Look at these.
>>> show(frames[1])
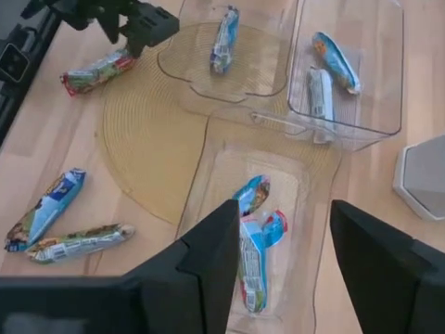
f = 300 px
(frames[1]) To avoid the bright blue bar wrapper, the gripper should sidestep right.
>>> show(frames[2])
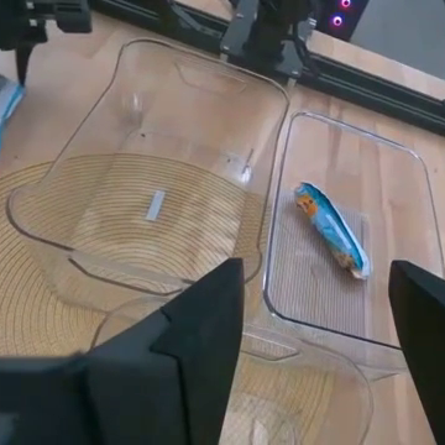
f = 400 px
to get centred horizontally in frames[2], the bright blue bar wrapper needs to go left.
